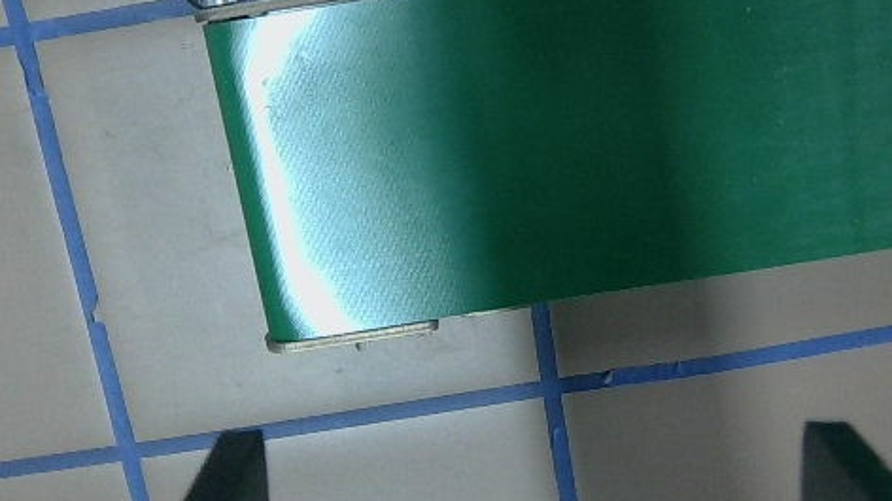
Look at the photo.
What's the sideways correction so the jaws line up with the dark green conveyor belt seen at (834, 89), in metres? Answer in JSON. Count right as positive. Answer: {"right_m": 0.150}
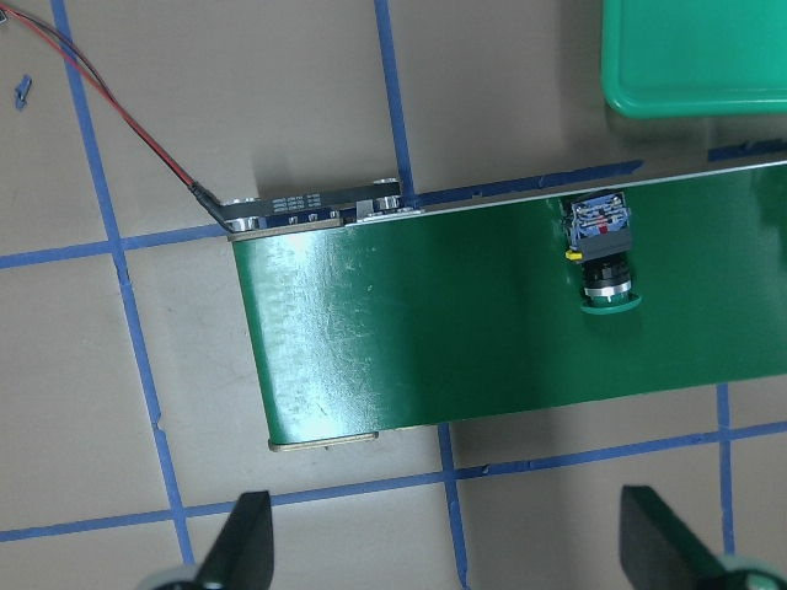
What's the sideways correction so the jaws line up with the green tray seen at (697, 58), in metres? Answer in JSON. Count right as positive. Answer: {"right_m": 0.215}
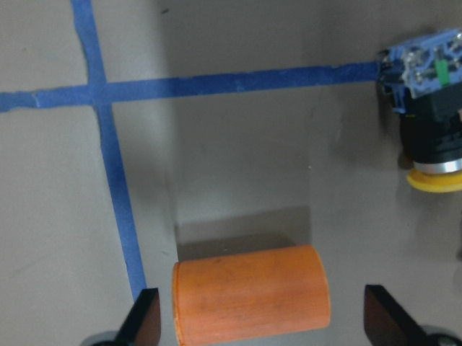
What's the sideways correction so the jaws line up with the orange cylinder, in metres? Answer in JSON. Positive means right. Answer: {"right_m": 0.006}
